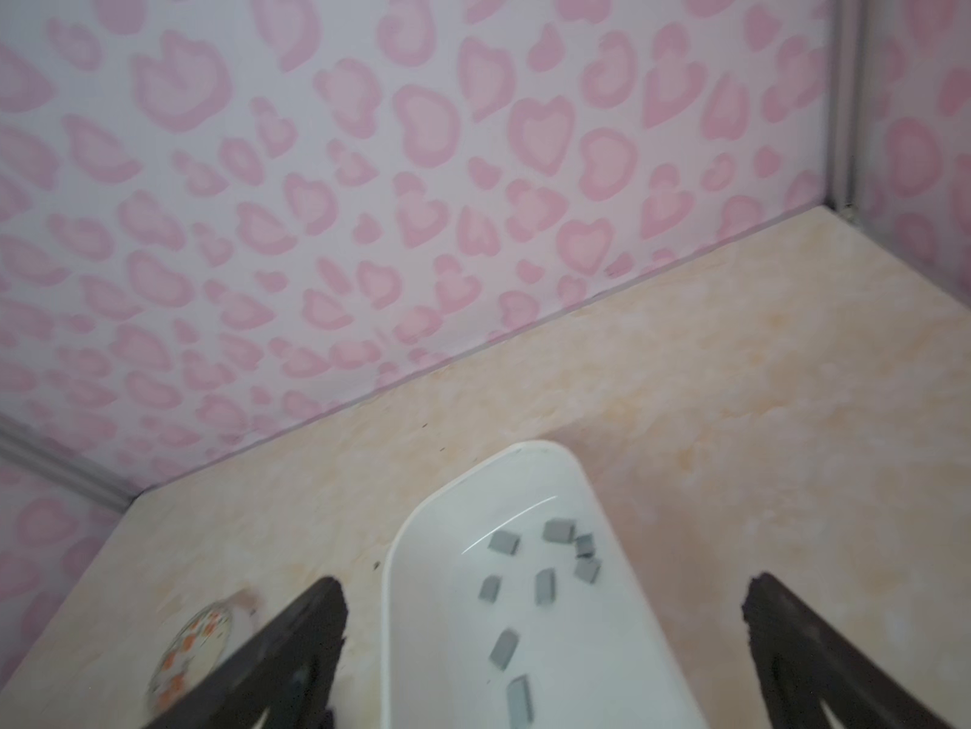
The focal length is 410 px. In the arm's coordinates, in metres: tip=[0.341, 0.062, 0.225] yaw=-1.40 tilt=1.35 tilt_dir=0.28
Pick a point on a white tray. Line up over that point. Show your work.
White tray: pixel (595, 659)
Spot straight below the gripper: below the picture
Error right in the picture ~ -0.054 m
Error up in the picture ~ 0.045 m
Picture right, in the arm's axes = (cos(yaw), sin(yaw)) = (cos(-1.40), sin(-1.40)) = (0.170, -0.985)
Picture up, in the arm's axes = (-sin(yaw), cos(yaw)) = (0.985, 0.170)
Move = error right * picture right + error up * picture up = -0.054 * (0.170, -0.985) + 0.045 * (0.985, 0.170) = (0.035, 0.061) m
Target = tip + move = (0.341, 0.062) + (0.035, 0.061) = (0.376, 0.123) m
Length of the move = sqrt(0.035**2 + 0.061**2) = 0.070 m
Lined up before the move (within 0.02 m)? 0.070 >= 0.02, so no
